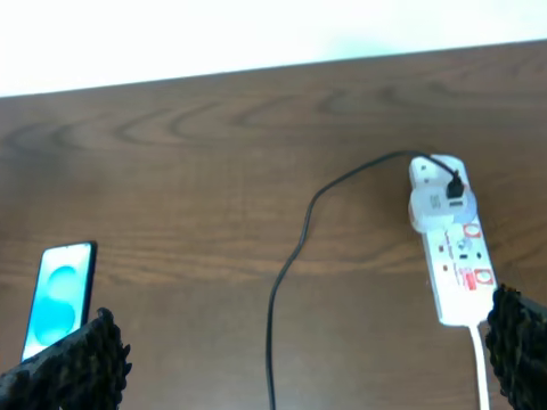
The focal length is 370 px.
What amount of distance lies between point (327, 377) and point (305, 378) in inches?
0.94

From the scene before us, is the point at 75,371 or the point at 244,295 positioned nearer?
the point at 75,371

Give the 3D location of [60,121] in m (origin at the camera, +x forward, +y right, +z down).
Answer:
(0.640, -0.358, -0.141)

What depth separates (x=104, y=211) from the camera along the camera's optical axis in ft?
1.792

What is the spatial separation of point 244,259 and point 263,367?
0.131 meters

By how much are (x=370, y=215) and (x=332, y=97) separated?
205 mm

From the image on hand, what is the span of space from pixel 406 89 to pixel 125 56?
0.444 m

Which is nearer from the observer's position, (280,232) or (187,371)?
(187,371)

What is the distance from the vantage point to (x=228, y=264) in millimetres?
478

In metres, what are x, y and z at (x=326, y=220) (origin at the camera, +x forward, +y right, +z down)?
(0.480, 0.070, 0.020)

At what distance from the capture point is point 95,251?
0.518 m

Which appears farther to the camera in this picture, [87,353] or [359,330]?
[359,330]

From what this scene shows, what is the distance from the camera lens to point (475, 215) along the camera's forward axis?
1.297 feet

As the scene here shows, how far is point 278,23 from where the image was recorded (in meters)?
0.538

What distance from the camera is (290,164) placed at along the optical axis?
20.73 inches

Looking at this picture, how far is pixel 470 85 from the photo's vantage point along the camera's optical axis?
53.2 centimetres

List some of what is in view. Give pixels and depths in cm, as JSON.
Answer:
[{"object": "phone", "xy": [58, 297], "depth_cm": 49.0}, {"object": "charger", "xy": [290, 262], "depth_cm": 46.2}, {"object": "socket", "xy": [451, 246], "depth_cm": 41.1}, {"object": "table", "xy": [218, 160], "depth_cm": 55.1}]

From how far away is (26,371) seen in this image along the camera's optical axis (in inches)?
2.75
